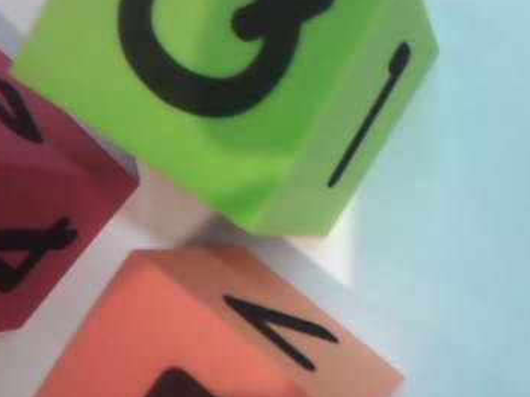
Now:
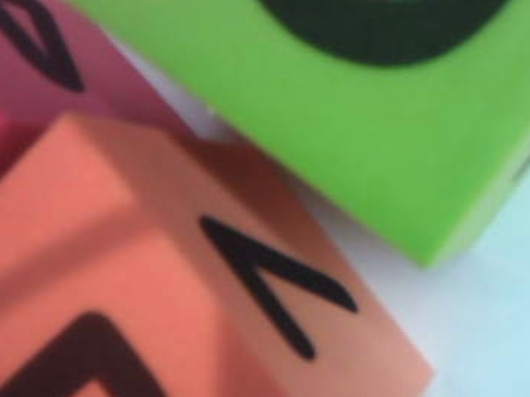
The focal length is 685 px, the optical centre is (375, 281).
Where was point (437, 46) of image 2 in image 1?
[246, 104]
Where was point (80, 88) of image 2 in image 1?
[41, 140]
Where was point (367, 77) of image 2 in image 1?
[209, 123]
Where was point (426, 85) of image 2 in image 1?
[242, 126]
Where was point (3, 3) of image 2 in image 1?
out of view
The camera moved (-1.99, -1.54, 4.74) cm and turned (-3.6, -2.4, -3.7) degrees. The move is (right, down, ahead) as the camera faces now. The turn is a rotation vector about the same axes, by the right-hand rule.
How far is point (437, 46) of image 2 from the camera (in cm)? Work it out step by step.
Same point in image 1: (246, 104)
Lens distortion: small
Without the rotation = (246, 104) rotated by (3.6, 2.4, 3.7) degrees = (287, 51)
Shift in x = 287 − 437 = -150 px
Pixels from centre = 287 − 375 = -88 px
Depth = (focal length × move right − pixels from centre × move ahead) / shift = (685 × (-1.99) − (-88) × 4.74) / (-150) = (-1363.15 − (-417.12)) / (-150) = -946.03 / (-150) = 6.3 cm
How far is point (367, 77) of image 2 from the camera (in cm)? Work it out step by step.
Same point in image 1: (209, 123)
Lens distortion: small
Without the rotation = (209, 123) rotated by (3.6, 2.4, 3.7) degrees = (248, 69)
Shift in x = 248 − 367 = -119 px
Pixels from centre = 248 − 375 = -127 px
Depth = (focal length × move right − pixels from centre × move ahead) / shift = (685 × (-1.99) − (-127) × 4.74) / (-119) = (-1363.15 − (-601.98)) / (-119) = -761.17 / (-119) = 6.4 cm
